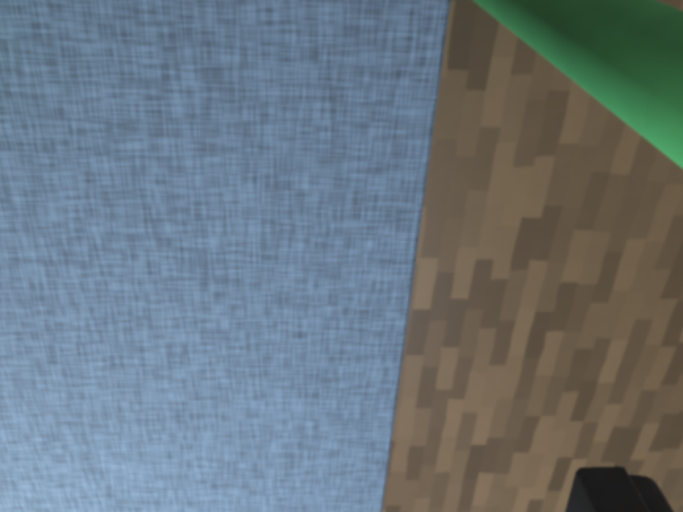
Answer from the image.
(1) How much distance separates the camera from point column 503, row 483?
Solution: Somewhere near 165.5 cm.
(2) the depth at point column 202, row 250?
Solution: Estimated at 38.1 cm.
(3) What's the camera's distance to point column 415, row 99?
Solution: Close to 34.6 cm.
